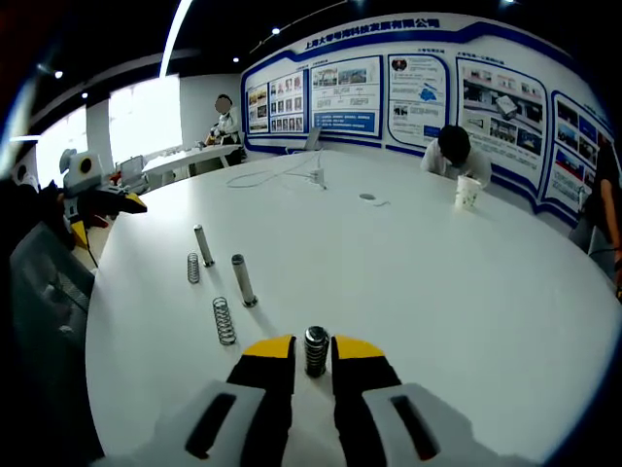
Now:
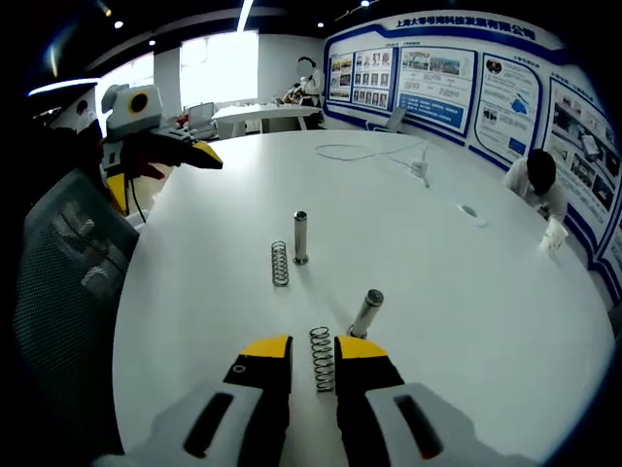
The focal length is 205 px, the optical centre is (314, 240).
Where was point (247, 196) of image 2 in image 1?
[171, 230]
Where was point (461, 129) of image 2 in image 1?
[375, 132]
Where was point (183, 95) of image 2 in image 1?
[113, 150]
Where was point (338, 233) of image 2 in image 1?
[238, 240]
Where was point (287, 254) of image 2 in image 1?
[199, 262]
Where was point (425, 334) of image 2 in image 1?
[310, 292]
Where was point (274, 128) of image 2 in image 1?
[199, 172]
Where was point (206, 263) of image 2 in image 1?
[145, 281]
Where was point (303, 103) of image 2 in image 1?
[224, 142]
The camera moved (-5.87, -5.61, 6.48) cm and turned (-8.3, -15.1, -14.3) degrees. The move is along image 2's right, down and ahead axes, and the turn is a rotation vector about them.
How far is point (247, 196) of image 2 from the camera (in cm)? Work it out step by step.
Same point in image 1: (171, 230)
Lens distortion: too large to triangulate
Estimated depth ≈ 32.3 cm
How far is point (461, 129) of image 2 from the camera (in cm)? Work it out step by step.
Same point in image 1: (375, 132)
Lens distortion: too large to triangulate
Estimated depth ≈ 152.4 cm
